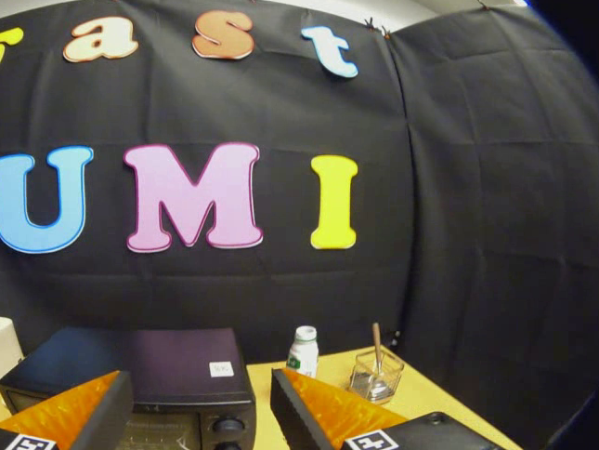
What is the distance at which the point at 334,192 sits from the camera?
929 mm

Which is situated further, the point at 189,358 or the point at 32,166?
the point at 32,166

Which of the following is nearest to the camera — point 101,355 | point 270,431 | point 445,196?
point 101,355

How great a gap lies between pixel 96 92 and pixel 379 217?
977 millimetres

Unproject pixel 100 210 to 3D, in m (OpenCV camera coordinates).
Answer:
(-0.492, -0.050, 0.647)

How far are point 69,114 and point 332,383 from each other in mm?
1025

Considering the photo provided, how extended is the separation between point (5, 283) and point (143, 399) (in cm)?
66.8

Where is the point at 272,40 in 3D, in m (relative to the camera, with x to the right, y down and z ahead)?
(-0.031, -0.748, 0.898)

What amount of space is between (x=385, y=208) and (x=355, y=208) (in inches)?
5.36

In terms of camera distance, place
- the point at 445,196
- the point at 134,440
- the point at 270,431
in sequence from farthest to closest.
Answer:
1. the point at 445,196
2. the point at 270,431
3. the point at 134,440

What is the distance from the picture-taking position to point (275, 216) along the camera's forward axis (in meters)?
0.845

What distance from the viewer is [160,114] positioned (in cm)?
72.4

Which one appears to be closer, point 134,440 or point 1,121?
point 134,440

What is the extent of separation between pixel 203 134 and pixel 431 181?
82.2cm

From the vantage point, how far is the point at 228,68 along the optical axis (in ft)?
2.693

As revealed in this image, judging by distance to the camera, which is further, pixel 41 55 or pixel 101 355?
pixel 41 55

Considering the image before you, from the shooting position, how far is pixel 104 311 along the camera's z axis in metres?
0.636

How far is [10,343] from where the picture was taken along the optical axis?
0.393m

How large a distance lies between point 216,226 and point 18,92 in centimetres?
78.6

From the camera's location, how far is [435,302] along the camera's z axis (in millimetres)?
1011

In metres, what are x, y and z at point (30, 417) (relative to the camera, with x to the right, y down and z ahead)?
(-0.086, 0.079, 0.052)

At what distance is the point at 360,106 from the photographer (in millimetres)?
1030

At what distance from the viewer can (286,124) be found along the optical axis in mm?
882
